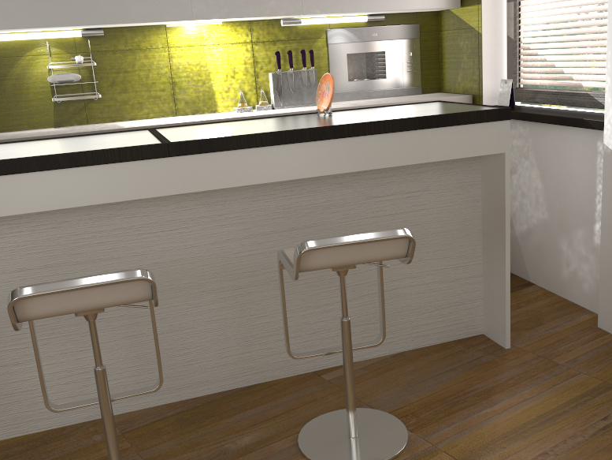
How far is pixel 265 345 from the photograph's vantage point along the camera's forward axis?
3.12 metres

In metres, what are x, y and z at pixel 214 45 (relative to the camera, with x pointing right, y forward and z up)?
(-0.56, 4.35, 1.14)

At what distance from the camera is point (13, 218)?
2.70 metres

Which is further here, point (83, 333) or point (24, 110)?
point (24, 110)

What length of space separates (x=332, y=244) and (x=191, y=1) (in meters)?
2.31

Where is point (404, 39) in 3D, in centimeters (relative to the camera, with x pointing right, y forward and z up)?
(66, 469, 129)

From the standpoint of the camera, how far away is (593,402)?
8.96ft

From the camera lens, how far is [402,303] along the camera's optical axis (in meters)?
3.29

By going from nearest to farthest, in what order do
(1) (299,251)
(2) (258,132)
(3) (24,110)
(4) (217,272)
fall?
1. (1) (299,251)
2. (2) (258,132)
3. (4) (217,272)
4. (3) (24,110)

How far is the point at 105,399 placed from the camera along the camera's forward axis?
2301mm

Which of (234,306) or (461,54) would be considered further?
(461,54)

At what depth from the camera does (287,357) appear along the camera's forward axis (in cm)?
317

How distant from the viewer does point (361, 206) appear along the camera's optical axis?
123 inches

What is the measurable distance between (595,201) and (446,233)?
0.85 m

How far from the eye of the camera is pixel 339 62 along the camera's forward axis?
15.1ft

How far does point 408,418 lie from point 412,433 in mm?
112

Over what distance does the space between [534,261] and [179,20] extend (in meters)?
2.47

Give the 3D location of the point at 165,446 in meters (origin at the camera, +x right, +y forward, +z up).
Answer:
(-0.54, 2.70, -0.83)

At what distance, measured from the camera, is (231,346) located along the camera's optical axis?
121 inches

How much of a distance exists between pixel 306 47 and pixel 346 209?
1802 millimetres

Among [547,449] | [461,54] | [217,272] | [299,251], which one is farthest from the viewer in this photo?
[461,54]

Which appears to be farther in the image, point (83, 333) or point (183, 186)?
point (83, 333)

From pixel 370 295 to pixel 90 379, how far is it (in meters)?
1.26
